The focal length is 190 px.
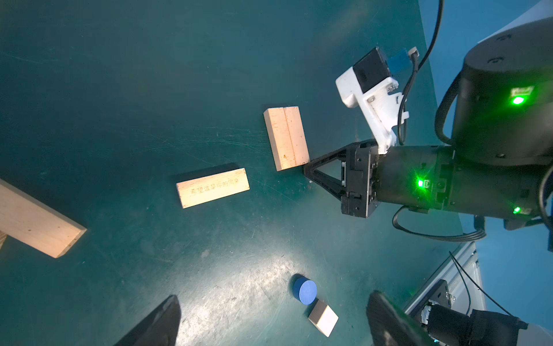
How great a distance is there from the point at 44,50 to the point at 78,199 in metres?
0.120

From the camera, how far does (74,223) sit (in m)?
0.162

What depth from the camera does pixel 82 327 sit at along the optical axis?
0.166m

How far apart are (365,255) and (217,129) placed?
310mm

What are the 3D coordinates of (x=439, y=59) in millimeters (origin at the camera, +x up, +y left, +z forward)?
(318, -430, 496)

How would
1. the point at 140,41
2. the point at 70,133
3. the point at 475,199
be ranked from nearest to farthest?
the point at 475,199 → the point at 70,133 → the point at 140,41

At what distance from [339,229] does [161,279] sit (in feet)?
0.828

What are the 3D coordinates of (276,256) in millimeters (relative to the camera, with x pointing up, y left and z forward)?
(-79, -5, 258)

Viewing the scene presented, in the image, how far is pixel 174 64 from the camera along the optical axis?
210 millimetres

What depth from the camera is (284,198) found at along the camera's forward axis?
26.9 centimetres

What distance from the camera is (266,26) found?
10.51 inches

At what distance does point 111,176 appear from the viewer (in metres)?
0.180

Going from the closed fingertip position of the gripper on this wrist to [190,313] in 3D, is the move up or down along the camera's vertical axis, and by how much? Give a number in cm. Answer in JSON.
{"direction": "down", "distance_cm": 6.9}

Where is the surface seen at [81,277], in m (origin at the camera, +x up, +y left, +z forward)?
(-0.068, 0.165, 0.168)

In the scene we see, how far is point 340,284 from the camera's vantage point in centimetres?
31.0

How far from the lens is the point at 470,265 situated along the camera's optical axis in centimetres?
55.4

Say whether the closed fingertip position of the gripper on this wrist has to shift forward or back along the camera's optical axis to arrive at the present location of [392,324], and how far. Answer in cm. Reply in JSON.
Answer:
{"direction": "back", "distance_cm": 2.3}

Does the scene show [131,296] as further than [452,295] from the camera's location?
No

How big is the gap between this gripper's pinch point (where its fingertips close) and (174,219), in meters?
0.151

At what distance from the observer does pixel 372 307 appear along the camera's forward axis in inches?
3.32

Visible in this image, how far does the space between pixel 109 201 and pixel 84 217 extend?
2.2 centimetres

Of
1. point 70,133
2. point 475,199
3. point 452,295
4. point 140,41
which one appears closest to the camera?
point 475,199

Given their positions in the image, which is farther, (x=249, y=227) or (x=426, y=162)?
(x=249, y=227)

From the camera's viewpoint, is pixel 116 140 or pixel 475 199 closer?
pixel 475 199

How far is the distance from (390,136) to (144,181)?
9.91 inches

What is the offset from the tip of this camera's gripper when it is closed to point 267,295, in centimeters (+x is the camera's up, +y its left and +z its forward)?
(-7.3, 0.5, 15.6)
